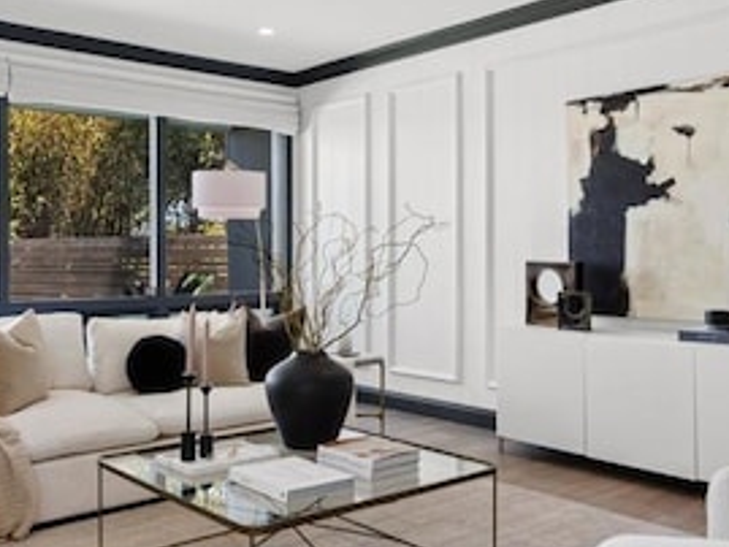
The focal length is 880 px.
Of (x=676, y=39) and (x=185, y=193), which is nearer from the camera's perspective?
(x=676, y=39)

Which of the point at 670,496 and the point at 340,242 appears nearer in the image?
the point at 670,496

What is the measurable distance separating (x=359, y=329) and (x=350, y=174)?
1.14 meters

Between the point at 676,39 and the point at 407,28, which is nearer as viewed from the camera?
the point at 676,39

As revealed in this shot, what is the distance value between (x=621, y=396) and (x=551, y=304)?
80 centimetres

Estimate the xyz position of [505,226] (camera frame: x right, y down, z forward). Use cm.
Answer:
(86, -28, 543)

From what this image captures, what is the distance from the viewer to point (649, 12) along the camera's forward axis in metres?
4.64

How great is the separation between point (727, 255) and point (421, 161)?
7.42 ft

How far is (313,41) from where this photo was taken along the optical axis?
600cm

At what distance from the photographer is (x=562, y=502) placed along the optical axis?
394 cm

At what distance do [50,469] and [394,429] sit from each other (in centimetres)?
249

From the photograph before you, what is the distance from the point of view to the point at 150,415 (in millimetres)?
3971

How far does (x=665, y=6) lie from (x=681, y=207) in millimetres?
1020

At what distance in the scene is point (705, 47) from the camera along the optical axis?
443 cm

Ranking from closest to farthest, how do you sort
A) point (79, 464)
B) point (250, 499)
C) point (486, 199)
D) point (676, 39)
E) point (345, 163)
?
point (250, 499)
point (79, 464)
point (676, 39)
point (486, 199)
point (345, 163)

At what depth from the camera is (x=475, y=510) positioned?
377 cm

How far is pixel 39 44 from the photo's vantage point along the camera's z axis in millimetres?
5519

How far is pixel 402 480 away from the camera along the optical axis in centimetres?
278

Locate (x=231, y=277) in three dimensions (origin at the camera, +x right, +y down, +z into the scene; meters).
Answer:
(-1.02, 0.05, 6.73)

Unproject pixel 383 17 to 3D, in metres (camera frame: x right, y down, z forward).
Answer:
(0.11, -1.53, 5.44)

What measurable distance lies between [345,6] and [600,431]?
278 centimetres

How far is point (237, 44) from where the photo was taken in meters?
6.01

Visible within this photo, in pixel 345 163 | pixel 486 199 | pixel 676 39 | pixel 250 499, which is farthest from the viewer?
pixel 345 163
